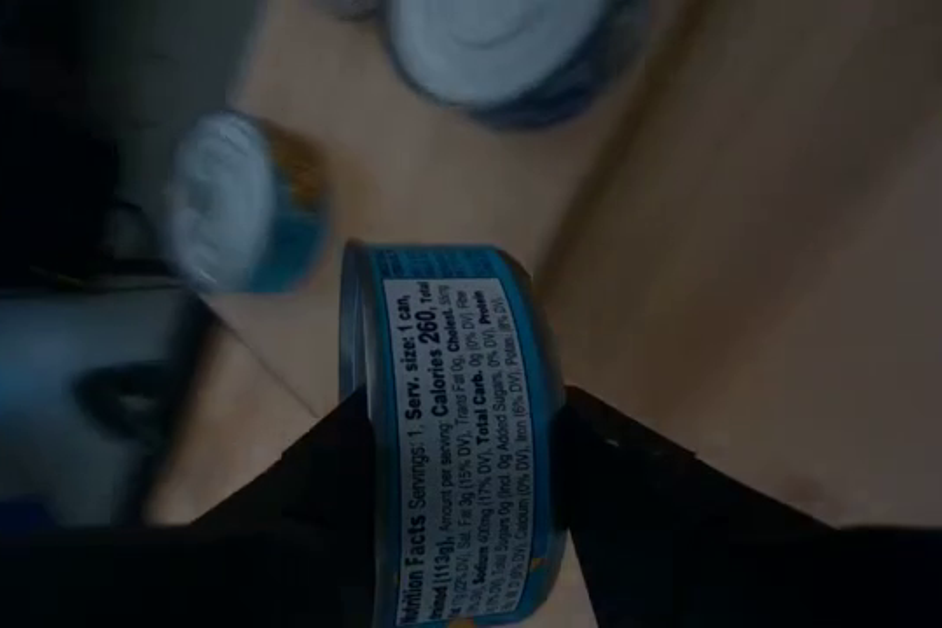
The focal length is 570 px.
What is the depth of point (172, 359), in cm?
40.3
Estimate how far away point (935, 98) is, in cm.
17.1
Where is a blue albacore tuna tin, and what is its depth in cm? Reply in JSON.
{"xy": [509, 58], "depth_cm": 17.2}
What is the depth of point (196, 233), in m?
0.275
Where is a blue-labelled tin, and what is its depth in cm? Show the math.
Location: (249, 205)
Edges: (247, 118), (247, 291)
Size in pixels = 291 − 118 = 173 px
Physical size ≈ 7.8 cm
Distance = focal length × physical size ÷ size in pixels = 570 × 7.8 ÷ 173 = 25.7 cm
